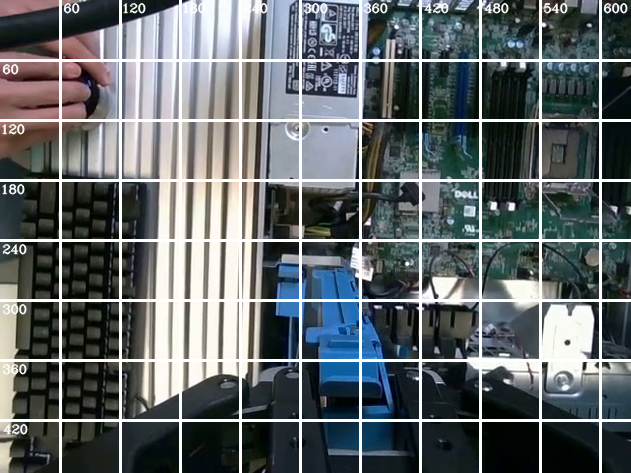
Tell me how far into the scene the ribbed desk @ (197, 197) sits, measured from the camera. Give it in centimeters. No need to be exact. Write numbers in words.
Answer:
Forty-four centimetres.
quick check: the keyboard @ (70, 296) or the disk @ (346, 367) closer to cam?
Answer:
The disk.
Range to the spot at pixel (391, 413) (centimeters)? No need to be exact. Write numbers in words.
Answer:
Eleven centimetres.
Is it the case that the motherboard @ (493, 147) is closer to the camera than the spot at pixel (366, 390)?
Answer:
No.
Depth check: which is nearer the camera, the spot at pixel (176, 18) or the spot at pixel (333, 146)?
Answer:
The spot at pixel (333, 146).
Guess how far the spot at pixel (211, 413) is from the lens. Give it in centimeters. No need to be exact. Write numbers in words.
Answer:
Nine centimetres.
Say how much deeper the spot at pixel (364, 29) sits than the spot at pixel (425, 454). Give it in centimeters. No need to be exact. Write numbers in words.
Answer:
Twenty centimetres.
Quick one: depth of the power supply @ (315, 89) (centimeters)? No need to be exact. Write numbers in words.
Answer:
Twenty-seven centimetres.
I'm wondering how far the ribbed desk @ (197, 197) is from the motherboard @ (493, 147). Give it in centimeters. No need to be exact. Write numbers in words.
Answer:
Thirty-four centimetres.
